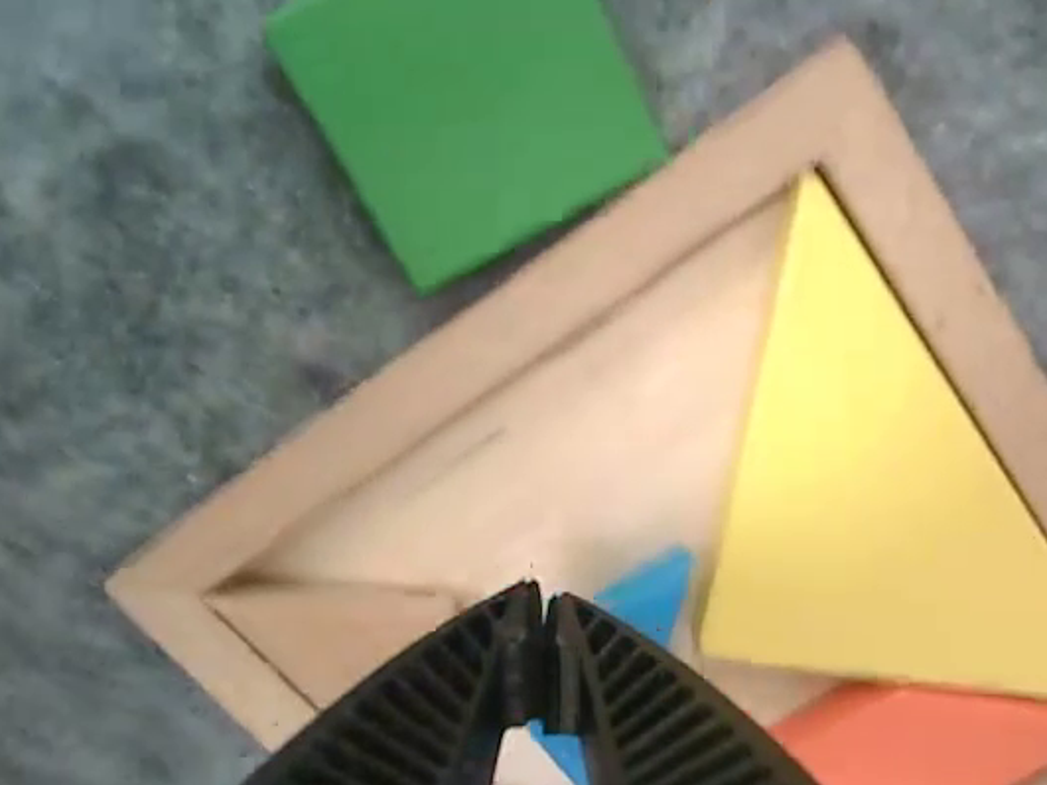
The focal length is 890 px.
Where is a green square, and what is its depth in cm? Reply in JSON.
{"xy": [466, 119], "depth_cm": 10.8}
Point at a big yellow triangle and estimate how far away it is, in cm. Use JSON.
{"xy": [890, 513], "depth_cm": 12.4}
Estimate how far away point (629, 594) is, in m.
0.130
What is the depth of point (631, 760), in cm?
9.3
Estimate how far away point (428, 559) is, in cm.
13.2
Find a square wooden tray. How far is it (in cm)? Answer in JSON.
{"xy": [458, 377], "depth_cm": 12.1}
